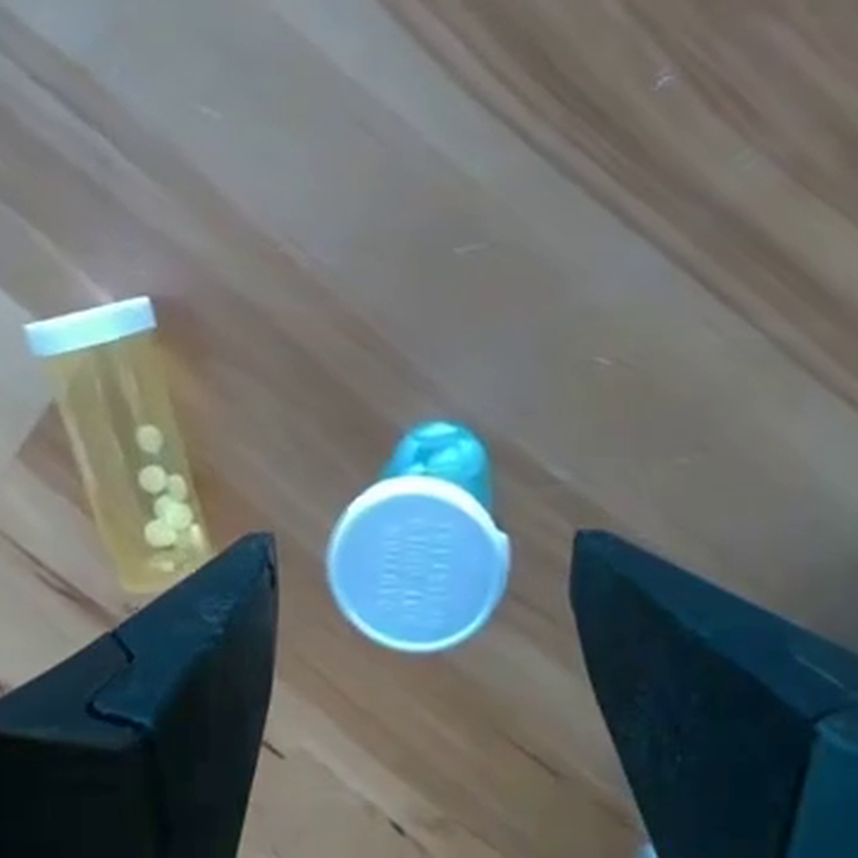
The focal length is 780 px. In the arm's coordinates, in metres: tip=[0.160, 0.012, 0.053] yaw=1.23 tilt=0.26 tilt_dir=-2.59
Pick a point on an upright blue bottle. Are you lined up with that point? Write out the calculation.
Upright blue bottle: at (418, 554)
Spot straight below the gripper: (439, 562)
Error right in the picture ≈ -0.003 m
Error up in the picture ≈ 0.001 m
Picture right, in the arm's axes = (cos(yaw), sin(yaw)) = (cos(1.23), sin(1.23)) = (0.334, 0.942)
Picture up, in the arm's axes = (-sin(yaw), cos(yaw)) = (-0.942, 0.334)
Move = error right · picture right + error up · picture up = -0.003 · (0.334, 0.942) + 0.001 · (-0.942, 0.334) = (-0.002, -0.002) m
Target = tip + move = (0.160, 0.012) + (-0.002, -0.002) = (0.158, 0.010) m
Distance to move = √((-0.002)² + (-0.002)²) = 0.003 m
Lined up (within 0.02 m)? 0.003 < 0.02, so yes
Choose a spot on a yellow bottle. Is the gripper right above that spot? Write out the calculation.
Yellow bottle: at (122, 454)
Spot straight below the gripper: (439, 562)
Error right in the picture ≈ -0.082 m
Error up in the picture ≈ -0.002 m
Picture right, in the arm's axes = (cos(yaw), sin(yaw)) = (cos(1.23), sin(1.23)) = (0.334, 0.942)
Picture up, in the arm's axes = (-sin(yaw), cos(yaw)) = (-0.942, 0.334)
Move = error right · picture right + error up · picture up = -0.082 · (0.334, 0.942) + (-0.002) · (-0.942, 0.334) = (-0.026, -0.078) m
Target = tip + move = (0.160, 0.012) + (-0.026, -0.078) = (0.134, -0.066) m
Distance to move = √((-0.026)² + (-0.078)²) = 0.082 m
Lined up (within 0.02 m)? 0.082 ≥ 0.02, so no
